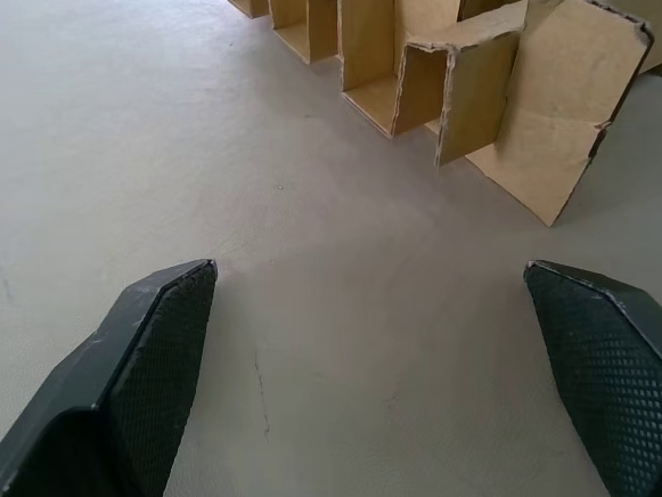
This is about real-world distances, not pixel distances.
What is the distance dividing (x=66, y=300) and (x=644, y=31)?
0.13 m

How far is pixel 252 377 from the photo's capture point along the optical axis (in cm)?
9.0

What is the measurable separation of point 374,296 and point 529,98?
58 mm

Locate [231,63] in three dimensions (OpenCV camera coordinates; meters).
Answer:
(-0.037, -0.070, 0.166)

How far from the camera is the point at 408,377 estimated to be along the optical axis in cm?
9.2

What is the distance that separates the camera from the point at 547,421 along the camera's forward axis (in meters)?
0.09

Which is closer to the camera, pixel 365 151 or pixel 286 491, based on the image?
pixel 286 491

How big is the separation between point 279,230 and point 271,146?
0.03m

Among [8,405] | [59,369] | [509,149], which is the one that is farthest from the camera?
[509,149]

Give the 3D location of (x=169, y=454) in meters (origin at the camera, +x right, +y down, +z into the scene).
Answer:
(-0.027, 0.034, 0.073)

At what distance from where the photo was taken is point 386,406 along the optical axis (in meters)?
0.09

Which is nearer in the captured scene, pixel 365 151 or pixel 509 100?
pixel 509 100

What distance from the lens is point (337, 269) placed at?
0.11m

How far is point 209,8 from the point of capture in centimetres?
19.4

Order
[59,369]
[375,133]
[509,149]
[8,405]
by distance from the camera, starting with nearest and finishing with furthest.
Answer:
[59,369], [8,405], [509,149], [375,133]

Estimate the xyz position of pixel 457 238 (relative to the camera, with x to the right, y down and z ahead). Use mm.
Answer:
(32, -2, 112)

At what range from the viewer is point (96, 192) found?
0.12 metres

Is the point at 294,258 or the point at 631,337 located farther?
the point at 294,258

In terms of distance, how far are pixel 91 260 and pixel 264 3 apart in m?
0.11

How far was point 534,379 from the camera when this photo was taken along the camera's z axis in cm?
8.9

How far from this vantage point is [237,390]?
3.50 inches

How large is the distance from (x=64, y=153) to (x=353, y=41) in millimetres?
92

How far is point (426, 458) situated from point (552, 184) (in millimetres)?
70
